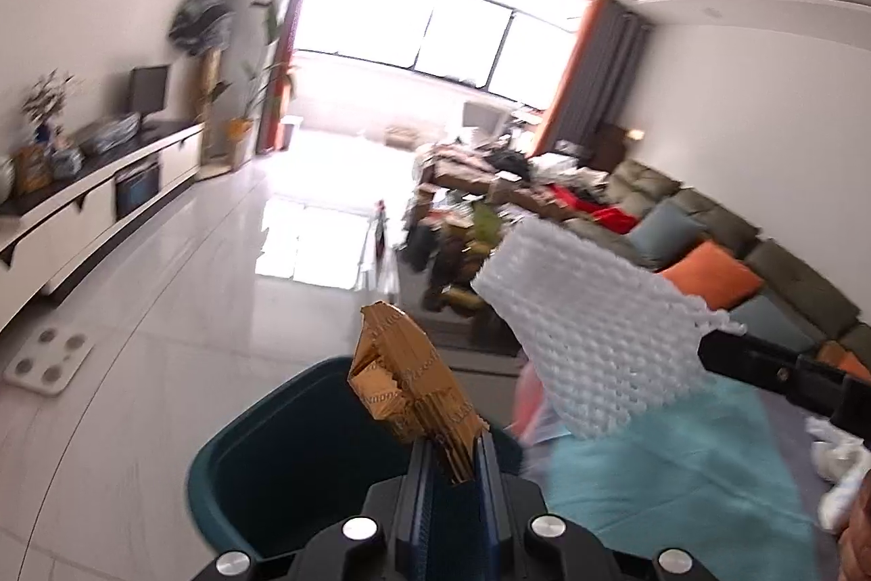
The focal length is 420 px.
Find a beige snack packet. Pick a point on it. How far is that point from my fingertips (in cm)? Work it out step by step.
Where the fingertips would meet: pixel (450, 450), depth ~ 13.1 cm
Beige snack packet: pixel (399, 376), depth ~ 12.0 cm
Ahead = object depth - fingertip depth = 12.0 - 13.1 = -1.1 cm
Right of the fingertips ~ -1.5 cm
Down from the fingertips ~ -2.5 cm
Straight-line distance = sqrt(ahead**2 + right**2 + down**2) = sqrt((-1.1)**2 + (-1.5)**2 + (-2.5)**2) = 3.1 cm
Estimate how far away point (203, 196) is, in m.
2.090
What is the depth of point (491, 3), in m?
3.586
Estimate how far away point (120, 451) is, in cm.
77.1
